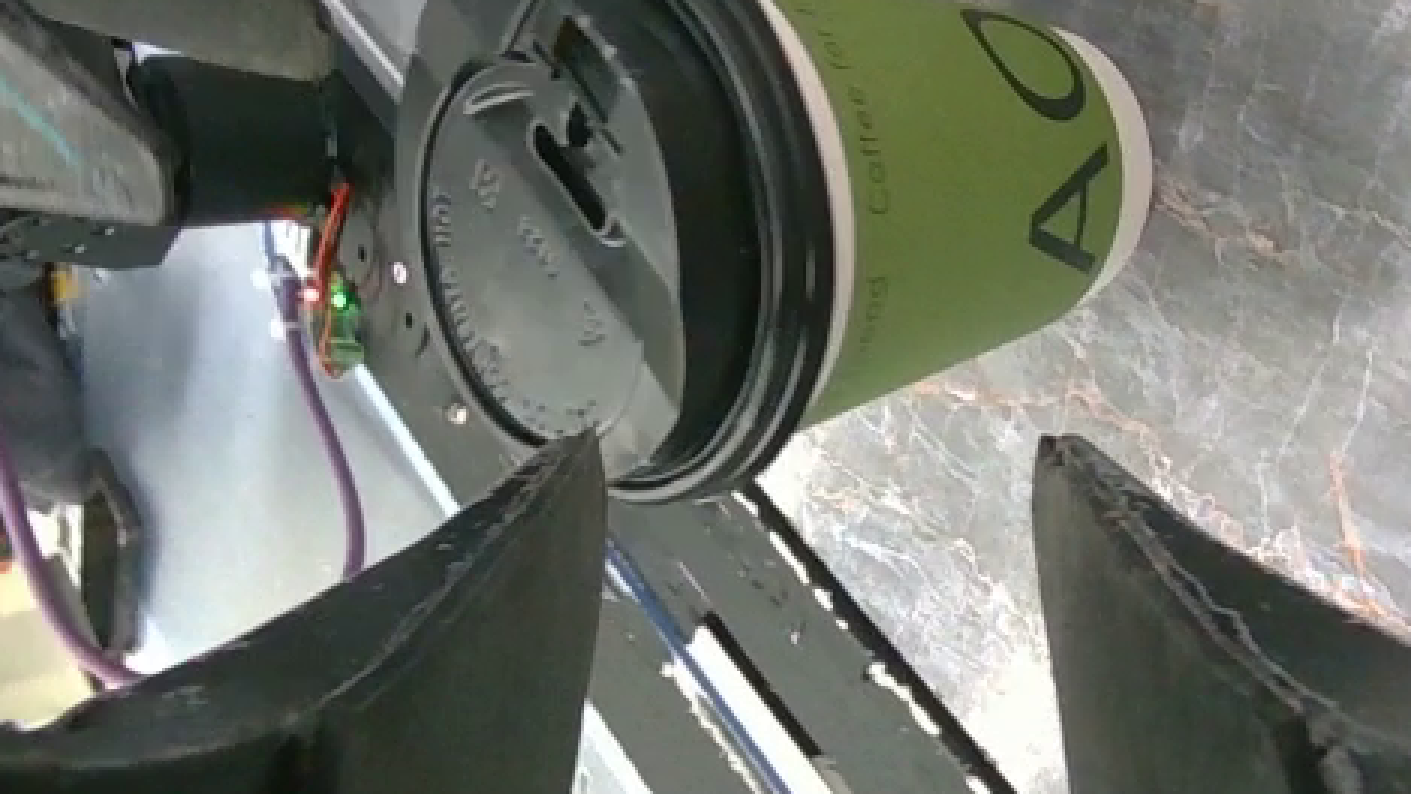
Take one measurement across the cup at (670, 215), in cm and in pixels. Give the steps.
Real span ~ 11.5 cm
Endpoints: (403, 142), (1052, 320)
Span in pixels = sqrt((1052 - 403)**2 + (320 - 142)**2) = 673 px
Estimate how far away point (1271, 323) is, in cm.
24.1
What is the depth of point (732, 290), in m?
0.174
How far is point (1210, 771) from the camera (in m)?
0.080
